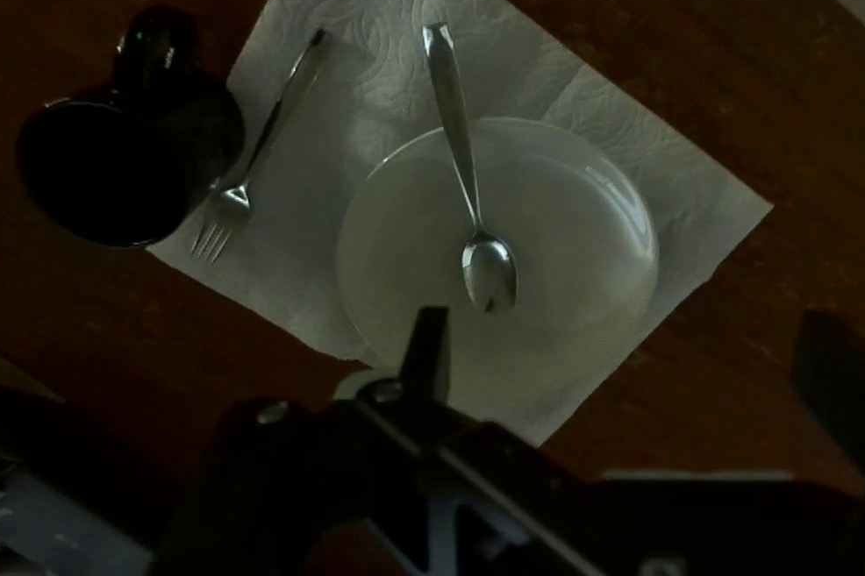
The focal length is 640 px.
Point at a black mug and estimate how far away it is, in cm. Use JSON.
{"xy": [170, 137], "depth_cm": 32.0}
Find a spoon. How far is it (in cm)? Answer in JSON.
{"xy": [464, 165], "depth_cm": 39.9}
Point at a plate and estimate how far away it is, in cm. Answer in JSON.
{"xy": [572, 224], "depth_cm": 43.3}
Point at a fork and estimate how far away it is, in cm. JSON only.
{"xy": [273, 124], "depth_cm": 40.8}
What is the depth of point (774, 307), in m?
0.499
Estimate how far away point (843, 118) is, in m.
0.427
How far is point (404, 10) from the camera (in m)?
0.381
